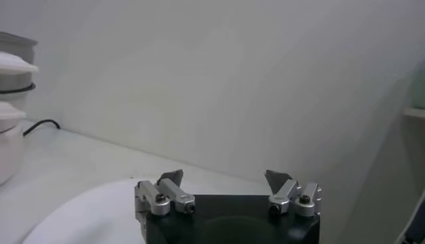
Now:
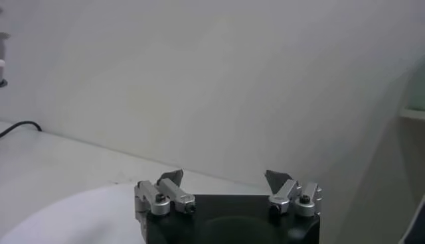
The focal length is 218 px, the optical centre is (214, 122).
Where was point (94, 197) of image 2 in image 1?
[111, 189]
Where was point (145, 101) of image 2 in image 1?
[156, 101]
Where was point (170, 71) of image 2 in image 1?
[179, 72]
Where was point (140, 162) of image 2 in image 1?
[151, 158]
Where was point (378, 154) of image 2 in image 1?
[381, 153]
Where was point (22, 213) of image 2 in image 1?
[50, 202]
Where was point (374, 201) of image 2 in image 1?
[377, 199]
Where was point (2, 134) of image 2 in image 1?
[25, 133]
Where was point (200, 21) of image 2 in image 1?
[208, 25]
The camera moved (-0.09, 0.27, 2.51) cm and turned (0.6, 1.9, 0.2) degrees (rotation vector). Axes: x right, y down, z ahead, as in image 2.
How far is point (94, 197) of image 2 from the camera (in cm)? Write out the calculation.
In image 1: (111, 189)
Lens distortion: small
Corrected for the turn = (111, 189) rotated by (-0.6, -1.9, -0.2) degrees = (102, 193)
Disparity in x = 102 - 94 = 8 px, too small to triangulate
Depth by eye ≈ 31.7 cm
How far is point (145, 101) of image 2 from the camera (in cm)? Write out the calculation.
In image 1: (156, 101)
Lens distortion: small
Corrected for the turn = (156, 101) rotated by (-0.6, -1.9, -0.2) degrees = (148, 103)
Disparity in x = 148 - 145 = 3 px, too small to triangulate
Depth by eye ≈ 53.1 cm
